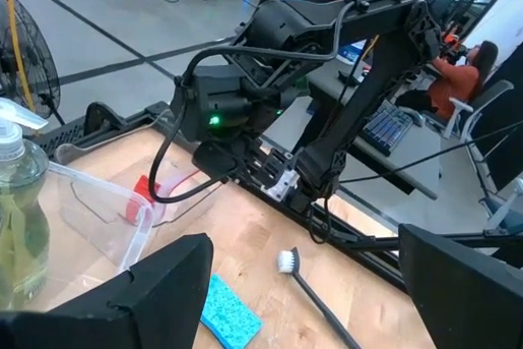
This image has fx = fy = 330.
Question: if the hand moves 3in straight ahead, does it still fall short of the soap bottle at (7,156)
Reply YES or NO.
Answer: YES.

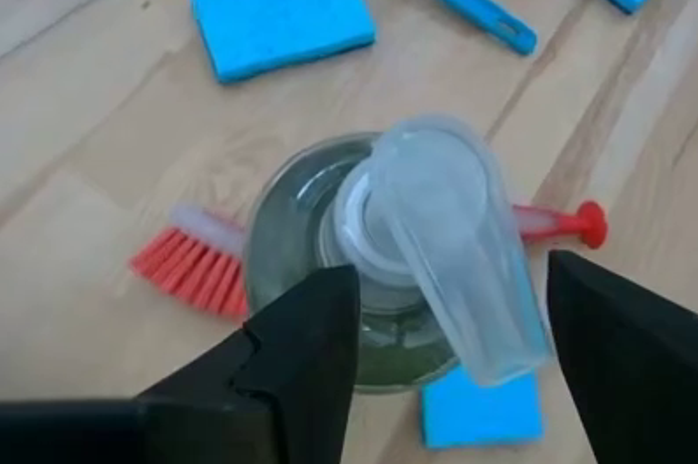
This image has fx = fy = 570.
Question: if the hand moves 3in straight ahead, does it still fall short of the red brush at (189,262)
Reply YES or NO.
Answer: YES.

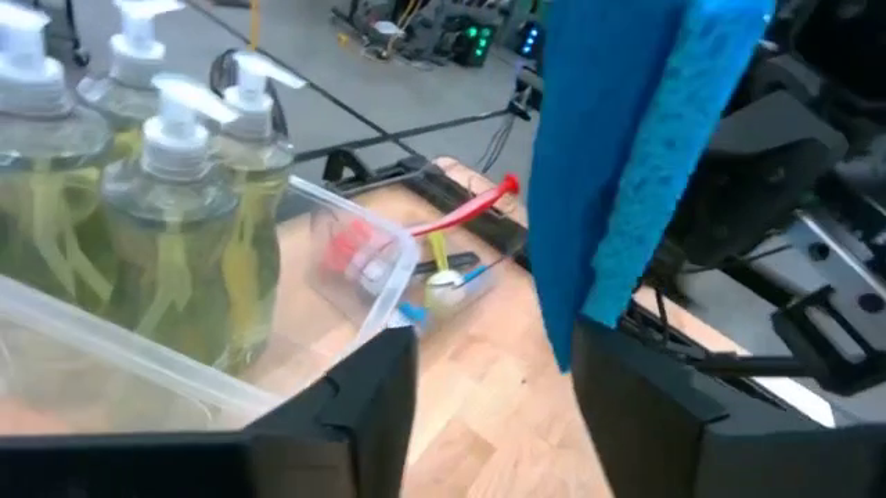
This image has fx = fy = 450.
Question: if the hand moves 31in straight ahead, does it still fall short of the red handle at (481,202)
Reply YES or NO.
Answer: NO.

